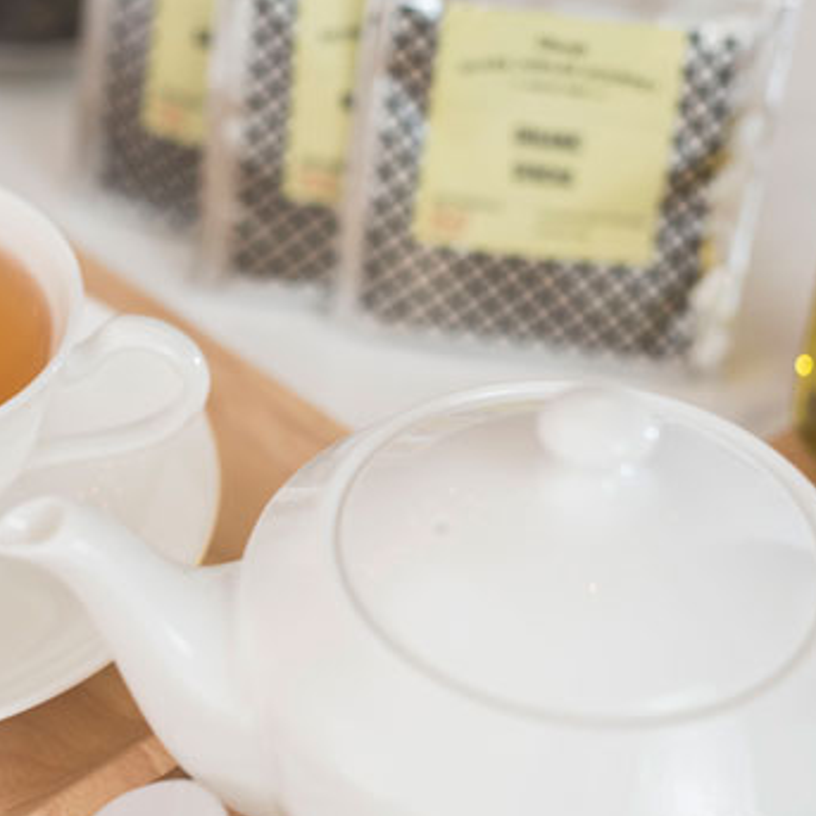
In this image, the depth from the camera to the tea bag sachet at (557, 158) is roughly 69.7 cm.
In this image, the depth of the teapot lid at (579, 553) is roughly 50.3 cm.
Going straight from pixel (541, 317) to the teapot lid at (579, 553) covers 22.0 cm.
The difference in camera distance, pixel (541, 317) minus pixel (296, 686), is 20.5 cm.
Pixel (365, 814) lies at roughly 50.9 cm from the camera.
